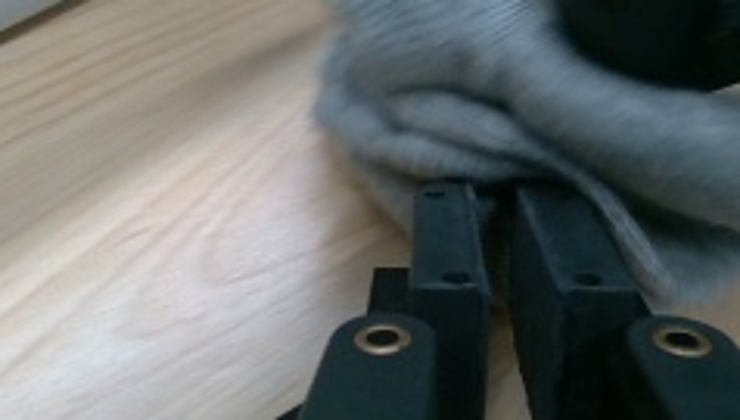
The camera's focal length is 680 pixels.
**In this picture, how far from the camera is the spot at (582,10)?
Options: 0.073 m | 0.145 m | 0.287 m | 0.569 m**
0.073 m

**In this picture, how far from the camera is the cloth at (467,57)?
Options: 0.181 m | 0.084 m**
0.084 m

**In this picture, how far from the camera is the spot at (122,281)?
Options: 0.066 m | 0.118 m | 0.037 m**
0.118 m

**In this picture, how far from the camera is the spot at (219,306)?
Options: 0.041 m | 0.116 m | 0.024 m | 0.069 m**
0.116 m

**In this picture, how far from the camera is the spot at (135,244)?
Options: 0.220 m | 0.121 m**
0.121 m

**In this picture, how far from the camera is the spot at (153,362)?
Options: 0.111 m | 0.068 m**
0.111 m

